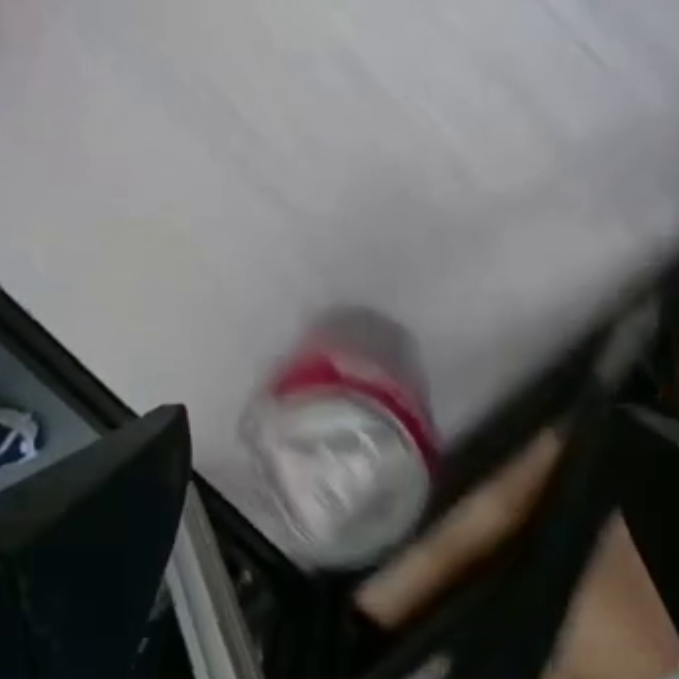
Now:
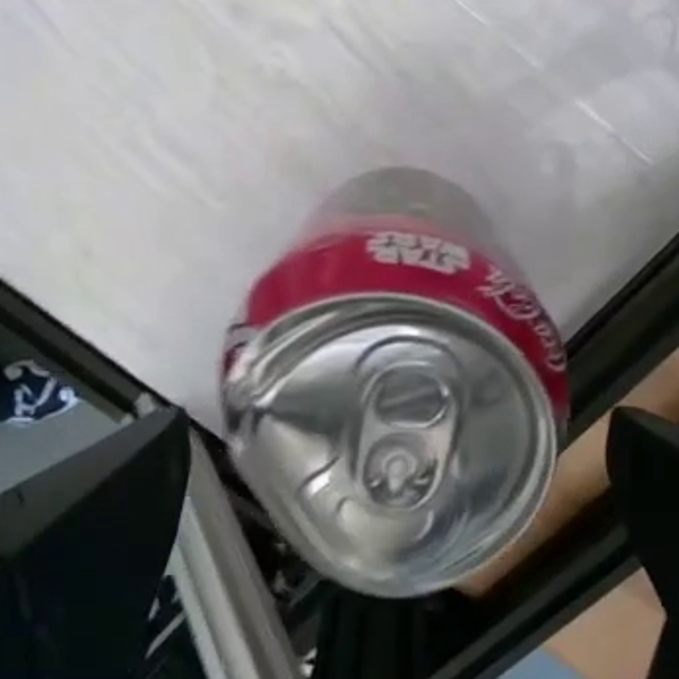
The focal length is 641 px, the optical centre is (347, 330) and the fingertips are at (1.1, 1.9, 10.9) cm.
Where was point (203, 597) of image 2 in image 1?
[191, 603]
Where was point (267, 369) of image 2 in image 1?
[278, 421]
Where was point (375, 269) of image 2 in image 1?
[335, 374]
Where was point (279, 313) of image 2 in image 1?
[288, 390]
